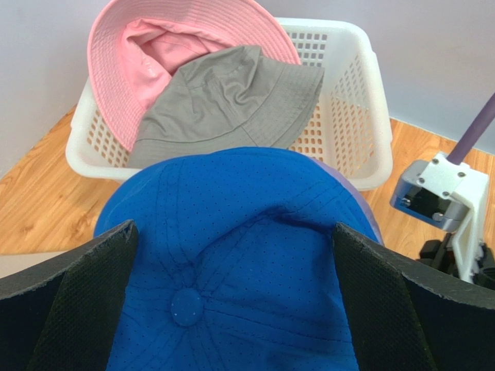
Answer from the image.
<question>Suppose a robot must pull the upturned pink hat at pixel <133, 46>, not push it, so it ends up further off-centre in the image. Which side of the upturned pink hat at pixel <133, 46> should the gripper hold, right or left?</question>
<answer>Left</answer>
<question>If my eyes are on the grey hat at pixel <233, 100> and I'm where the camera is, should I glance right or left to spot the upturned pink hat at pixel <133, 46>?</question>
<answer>Left</answer>
